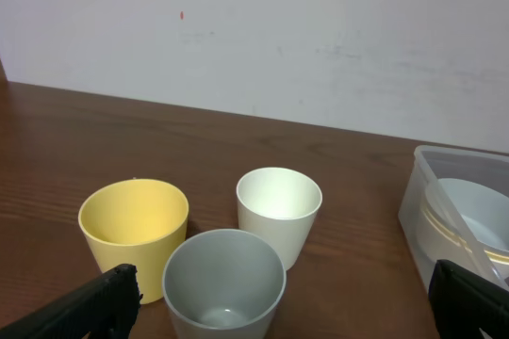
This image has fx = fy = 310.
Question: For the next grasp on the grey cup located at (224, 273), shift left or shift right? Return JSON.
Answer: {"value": "left"}

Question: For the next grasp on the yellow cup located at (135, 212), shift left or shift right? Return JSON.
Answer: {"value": "left"}

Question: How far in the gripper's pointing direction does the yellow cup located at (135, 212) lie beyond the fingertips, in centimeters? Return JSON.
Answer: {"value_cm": 15.4}

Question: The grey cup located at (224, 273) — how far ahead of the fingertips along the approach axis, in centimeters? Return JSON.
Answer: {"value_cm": 10.9}

